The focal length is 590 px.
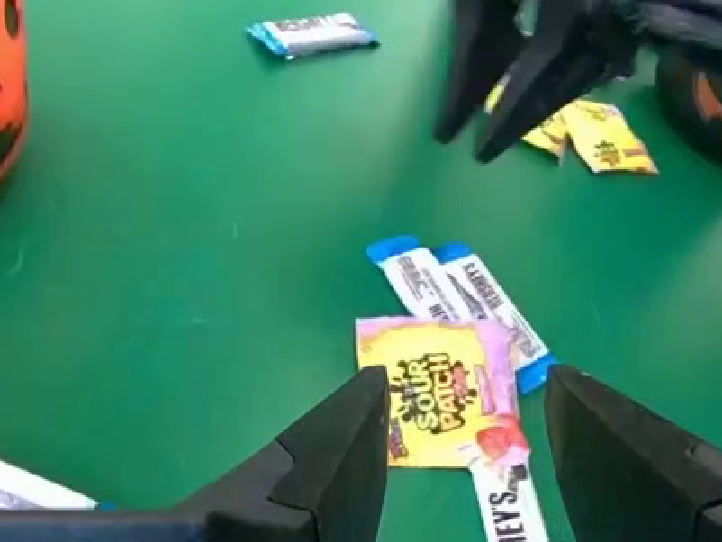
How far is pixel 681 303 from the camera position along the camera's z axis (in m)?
0.373

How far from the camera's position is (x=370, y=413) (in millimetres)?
83

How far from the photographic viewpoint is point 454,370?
0.940 ft

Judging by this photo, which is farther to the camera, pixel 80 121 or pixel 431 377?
pixel 80 121

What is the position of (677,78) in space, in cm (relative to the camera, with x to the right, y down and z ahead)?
(27.1, -16.5, 47.6)

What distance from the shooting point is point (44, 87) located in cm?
33.3

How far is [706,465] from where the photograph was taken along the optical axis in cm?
6.3

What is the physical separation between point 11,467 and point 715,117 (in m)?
0.516

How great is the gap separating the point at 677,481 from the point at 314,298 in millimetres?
249

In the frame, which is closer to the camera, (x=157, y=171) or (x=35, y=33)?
(x=157, y=171)

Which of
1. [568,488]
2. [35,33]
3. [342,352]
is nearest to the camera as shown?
[568,488]

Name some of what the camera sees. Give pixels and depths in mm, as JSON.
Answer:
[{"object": "yellow packet", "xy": [445, 415], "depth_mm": 275}]

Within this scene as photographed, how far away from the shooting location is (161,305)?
0.915 ft

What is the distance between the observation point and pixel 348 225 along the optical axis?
13.17 inches

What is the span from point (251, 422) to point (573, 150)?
0.317 metres

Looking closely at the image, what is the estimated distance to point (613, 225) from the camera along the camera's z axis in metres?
0.399

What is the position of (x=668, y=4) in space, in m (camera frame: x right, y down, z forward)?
(0.115, -0.100, 0.209)

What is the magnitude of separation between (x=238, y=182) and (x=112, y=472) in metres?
0.163
